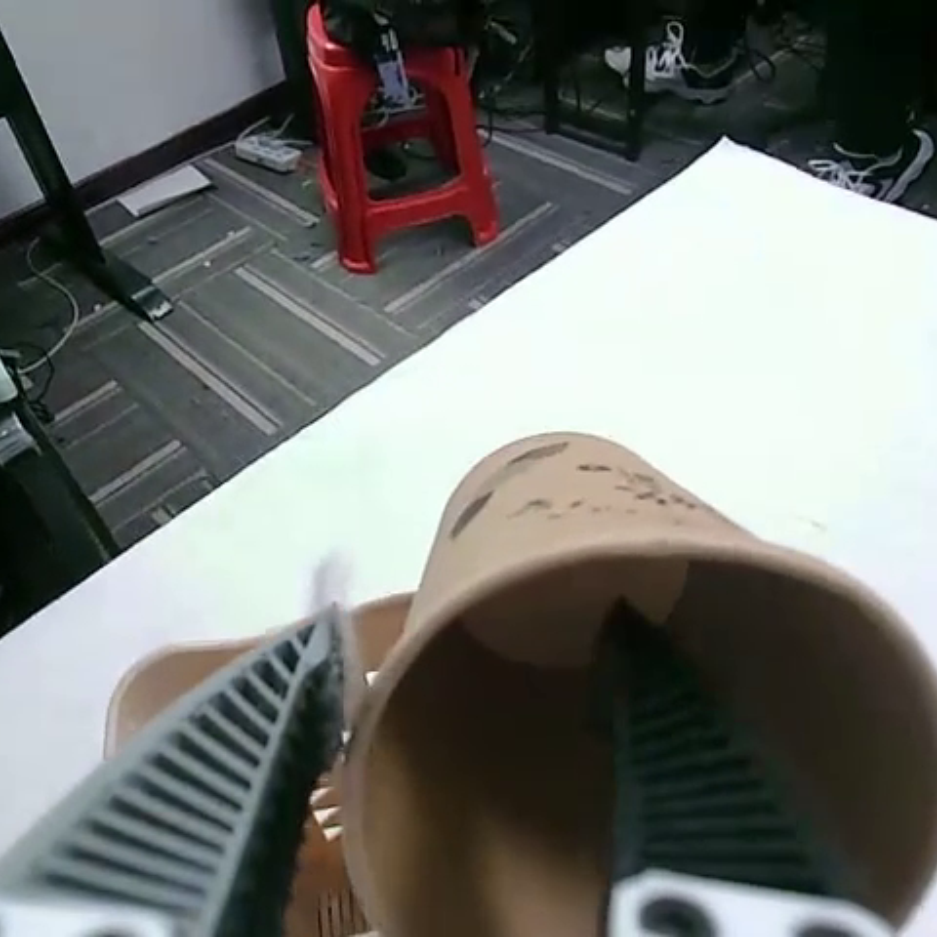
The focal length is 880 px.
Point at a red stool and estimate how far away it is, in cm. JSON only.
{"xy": [344, 79], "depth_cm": 140.9}
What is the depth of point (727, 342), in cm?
42.9
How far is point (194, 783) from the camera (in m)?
0.09
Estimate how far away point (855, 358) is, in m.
0.41
